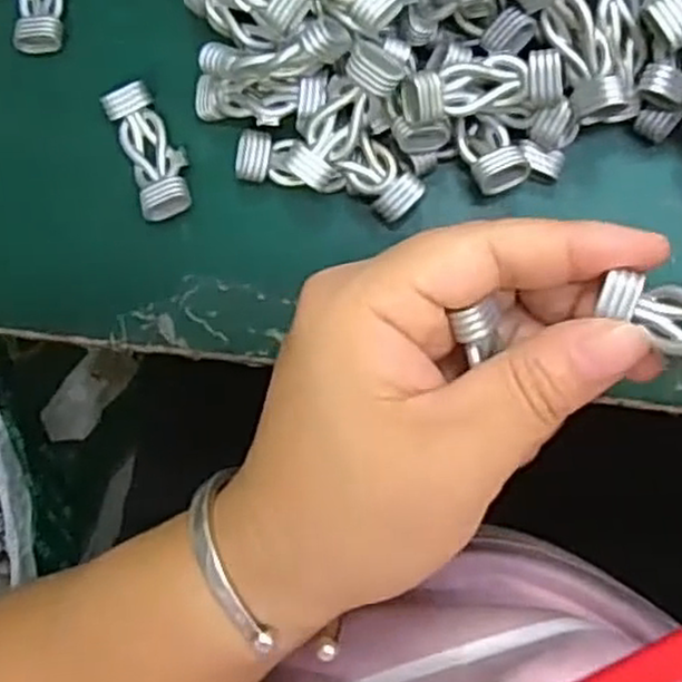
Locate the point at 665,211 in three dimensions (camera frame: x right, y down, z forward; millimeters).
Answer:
(97, -40, 244)

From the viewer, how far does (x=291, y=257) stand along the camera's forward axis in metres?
0.260

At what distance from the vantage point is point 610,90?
215 millimetres

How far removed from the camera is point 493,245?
0.190 m

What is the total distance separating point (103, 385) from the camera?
65.2 cm

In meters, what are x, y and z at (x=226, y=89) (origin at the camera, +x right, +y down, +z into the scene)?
(-0.035, -0.079, 0.243)

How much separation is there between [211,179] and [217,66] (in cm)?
4.2

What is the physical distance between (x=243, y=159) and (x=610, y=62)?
0.110 metres

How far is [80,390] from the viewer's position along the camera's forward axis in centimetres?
63.4

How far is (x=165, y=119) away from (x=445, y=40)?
0.092 meters

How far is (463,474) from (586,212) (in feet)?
0.348

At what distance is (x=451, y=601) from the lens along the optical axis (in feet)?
1.063

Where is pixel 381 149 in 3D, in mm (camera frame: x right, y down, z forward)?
(12, -58, 237)

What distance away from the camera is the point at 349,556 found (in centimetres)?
19.0

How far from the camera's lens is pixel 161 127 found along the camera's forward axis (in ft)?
0.835

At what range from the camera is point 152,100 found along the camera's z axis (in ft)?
0.829
